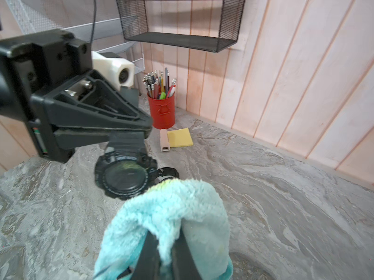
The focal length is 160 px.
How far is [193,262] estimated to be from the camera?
6.3cm

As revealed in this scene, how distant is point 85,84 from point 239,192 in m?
0.39

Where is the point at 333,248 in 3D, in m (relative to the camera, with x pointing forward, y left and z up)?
(0.333, -0.267, -0.187)

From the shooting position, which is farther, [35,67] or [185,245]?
[35,67]

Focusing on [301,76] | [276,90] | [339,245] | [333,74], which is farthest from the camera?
[276,90]

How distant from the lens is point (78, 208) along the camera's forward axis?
0.35 meters

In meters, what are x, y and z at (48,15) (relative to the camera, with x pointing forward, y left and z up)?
(0.418, 0.423, 0.358)

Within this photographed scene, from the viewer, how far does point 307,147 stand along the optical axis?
50.0 centimetres

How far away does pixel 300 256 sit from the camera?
0.32 m

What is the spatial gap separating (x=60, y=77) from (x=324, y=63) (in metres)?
0.51

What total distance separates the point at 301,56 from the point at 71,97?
19.37 inches

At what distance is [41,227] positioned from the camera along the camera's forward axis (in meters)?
0.32

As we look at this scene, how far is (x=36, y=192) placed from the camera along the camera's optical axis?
0.38 meters

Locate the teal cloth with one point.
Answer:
[169, 208]

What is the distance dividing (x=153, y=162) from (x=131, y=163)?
2.0 centimetres

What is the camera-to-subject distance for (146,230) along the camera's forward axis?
76mm

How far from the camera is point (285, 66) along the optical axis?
0.44 meters

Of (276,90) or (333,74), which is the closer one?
(333,74)
